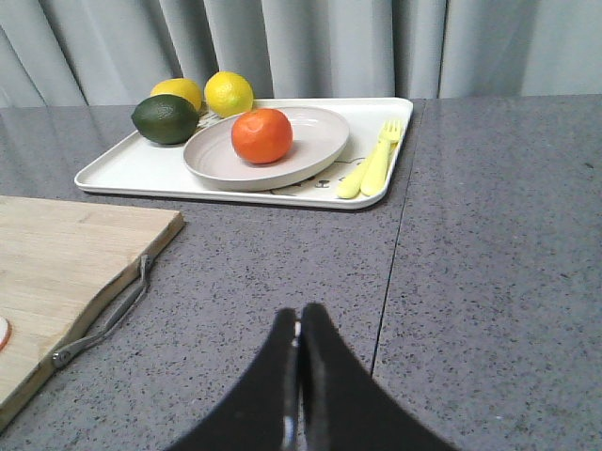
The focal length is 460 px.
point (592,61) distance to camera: 593 millimeters
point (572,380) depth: 274 millimeters
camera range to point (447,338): 311 millimeters
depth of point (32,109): 869 millimeters
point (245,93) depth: 650 millimeters
